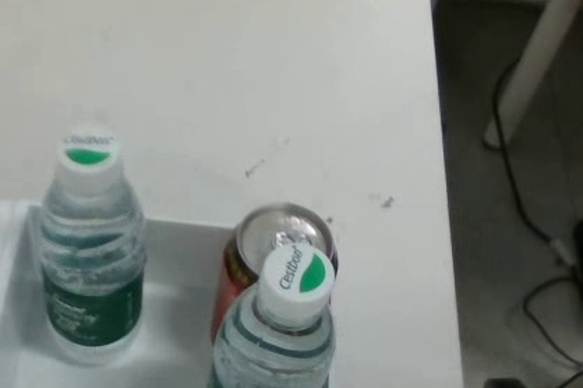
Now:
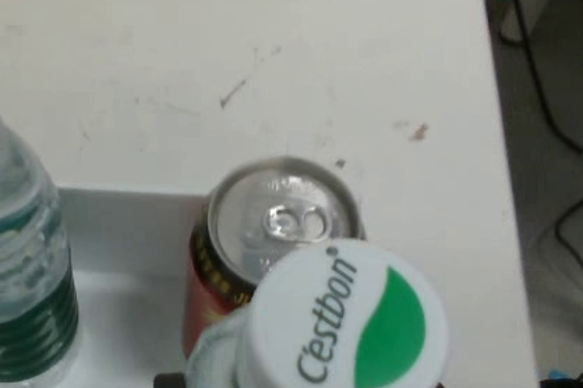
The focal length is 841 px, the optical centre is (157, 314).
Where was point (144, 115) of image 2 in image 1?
[189, 177]
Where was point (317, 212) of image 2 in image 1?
[306, 238]
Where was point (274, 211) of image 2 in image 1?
[279, 235]
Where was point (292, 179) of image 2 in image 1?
[292, 218]
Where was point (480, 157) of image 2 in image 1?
[430, 222]
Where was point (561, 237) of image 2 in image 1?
[528, 311]
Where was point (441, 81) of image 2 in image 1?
[405, 168]
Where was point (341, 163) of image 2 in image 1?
[330, 220]
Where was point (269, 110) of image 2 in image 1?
[280, 180]
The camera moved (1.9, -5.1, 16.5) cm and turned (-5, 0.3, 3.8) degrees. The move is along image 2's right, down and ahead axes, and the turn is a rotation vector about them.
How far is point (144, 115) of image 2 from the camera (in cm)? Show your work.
Match in image 1: (189, 177)
Lens distortion: small
Corrected for the turn = (189, 177) rotated by (5, -0.3, -3.8) degrees = (173, 99)
Disparity in x = 173 - 144 = 29 px
Pixels from centre = 173 - 157 = 16 px
Depth = (focal length * move right - pixels from centre * move ahead) / disparity = (841 * 1.9 - 16 * 16.5) / 29 = (1597.9 - 264) / 29 = 1333.9 / 29 = 46.0 cm
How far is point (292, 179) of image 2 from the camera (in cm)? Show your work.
Match in image 1: (292, 218)
Lens distortion: small
Corrected for the turn = (292, 218) rotated by (5, -0.3, -3.8) degrees = (280, 134)
Disparity in y = 134 - 179 = -45 px
Pixels from centre = 134 - 314 = -180 px
Depth = (focal length * move down - pixels from centre * move ahead) / disparity = (841 * (-5.1) - (-180) * 16.5) / (-45) = (-4289.1 - (-2970)) / (-45) = -1319.1 / (-45) = 29.3 cm
